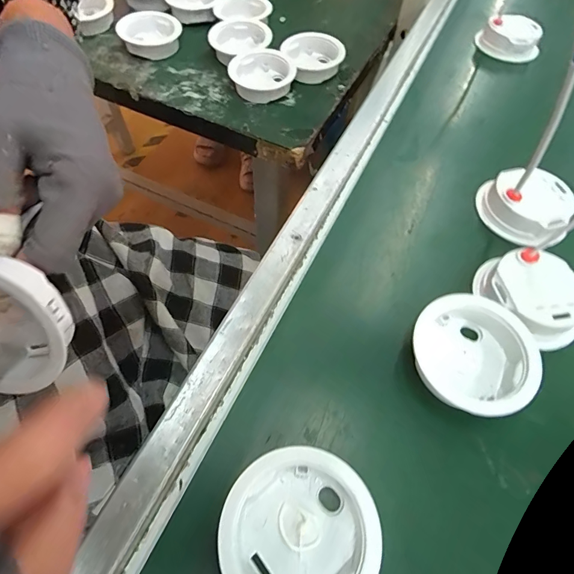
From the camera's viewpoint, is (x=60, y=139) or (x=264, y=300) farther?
(x=264, y=300)

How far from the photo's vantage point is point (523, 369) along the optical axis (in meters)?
0.226

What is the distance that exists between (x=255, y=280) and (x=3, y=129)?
15.7cm

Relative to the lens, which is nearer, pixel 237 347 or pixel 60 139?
pixel 60 139

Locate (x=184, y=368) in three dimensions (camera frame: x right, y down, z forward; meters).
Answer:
(-0.112, 0.089, 0.418)

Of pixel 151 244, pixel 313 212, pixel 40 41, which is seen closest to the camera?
pixel 40 41

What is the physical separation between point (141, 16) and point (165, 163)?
3.493ft

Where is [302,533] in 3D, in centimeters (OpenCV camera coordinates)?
(0.8, 12.3, 19.1)

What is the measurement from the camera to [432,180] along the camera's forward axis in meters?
0.349

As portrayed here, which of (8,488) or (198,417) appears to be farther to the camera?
(198,417)

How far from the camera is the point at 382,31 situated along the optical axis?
536 millimetres

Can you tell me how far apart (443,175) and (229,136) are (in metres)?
0.224

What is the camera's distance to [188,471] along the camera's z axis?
0.687ft

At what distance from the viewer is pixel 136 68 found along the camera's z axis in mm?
458

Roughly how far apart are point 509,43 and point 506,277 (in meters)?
0.355

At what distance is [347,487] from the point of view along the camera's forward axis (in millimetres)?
186

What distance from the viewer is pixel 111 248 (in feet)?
1.284

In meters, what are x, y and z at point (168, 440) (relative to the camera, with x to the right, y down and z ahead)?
(-0.064, 0.083, 0.207)

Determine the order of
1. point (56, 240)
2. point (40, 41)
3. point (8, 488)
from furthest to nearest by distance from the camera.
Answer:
point (40, 41)
point (56, 240)
point (8, 488)

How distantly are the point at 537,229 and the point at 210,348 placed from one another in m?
0.261

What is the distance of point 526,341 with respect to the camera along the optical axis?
233mm

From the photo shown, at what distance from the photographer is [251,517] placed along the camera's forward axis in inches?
7.70

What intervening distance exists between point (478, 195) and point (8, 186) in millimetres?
336
